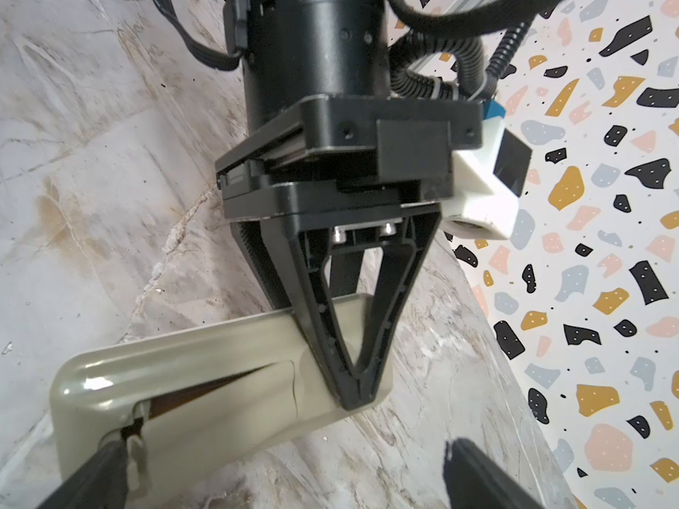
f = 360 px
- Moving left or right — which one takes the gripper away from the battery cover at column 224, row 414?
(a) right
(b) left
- a
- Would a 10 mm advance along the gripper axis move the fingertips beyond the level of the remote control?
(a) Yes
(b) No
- b
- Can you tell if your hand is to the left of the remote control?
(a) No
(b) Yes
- a
